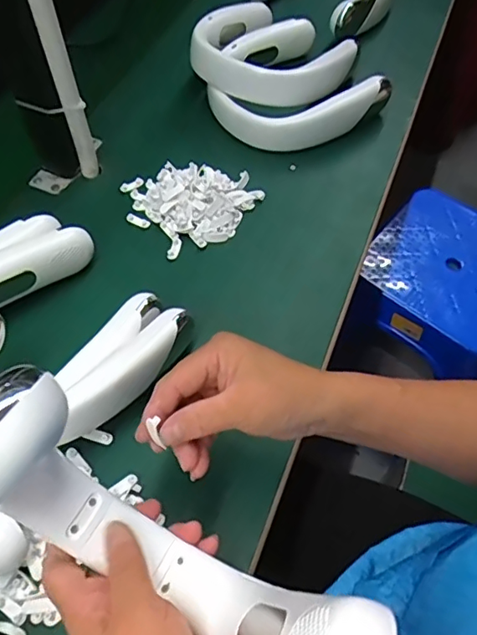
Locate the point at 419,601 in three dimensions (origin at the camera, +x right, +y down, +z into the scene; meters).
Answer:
(0.122, 0.190, 0.364)

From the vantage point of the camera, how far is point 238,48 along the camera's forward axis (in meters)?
0.679

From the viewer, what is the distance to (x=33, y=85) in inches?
21.09

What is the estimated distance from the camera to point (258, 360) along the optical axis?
14.19 inches

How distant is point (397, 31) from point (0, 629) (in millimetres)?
888

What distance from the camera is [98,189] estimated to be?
2.060 feet

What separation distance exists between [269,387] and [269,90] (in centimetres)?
43.1

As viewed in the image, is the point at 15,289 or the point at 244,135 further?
the point at 244,135

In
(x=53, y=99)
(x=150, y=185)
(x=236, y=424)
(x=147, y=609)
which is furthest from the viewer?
(x=150, y=185)

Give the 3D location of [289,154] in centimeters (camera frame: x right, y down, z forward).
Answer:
(6.3, -20.2, 65.5)

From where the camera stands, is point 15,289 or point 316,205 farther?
point 316,205

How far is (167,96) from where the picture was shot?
2.497ft

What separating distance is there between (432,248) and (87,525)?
0.866 metres

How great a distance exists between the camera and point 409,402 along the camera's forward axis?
38.1 cm

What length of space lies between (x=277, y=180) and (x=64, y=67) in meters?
0.258

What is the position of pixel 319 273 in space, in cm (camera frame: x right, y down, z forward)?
(8.6, -4.6, 56.6)

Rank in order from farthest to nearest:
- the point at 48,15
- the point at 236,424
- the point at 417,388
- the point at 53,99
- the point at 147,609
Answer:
the point at 53,99 → the point at 48,15 → the point at 417,388 → the point at 236,424 → the point at 147,609

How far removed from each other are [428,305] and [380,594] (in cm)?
67.4

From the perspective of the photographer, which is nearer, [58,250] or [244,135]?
[58,250]

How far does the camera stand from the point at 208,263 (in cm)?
57.8

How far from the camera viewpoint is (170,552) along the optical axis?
339 millimetres

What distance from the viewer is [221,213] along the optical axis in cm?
58.7

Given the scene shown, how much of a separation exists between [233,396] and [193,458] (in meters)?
0.052
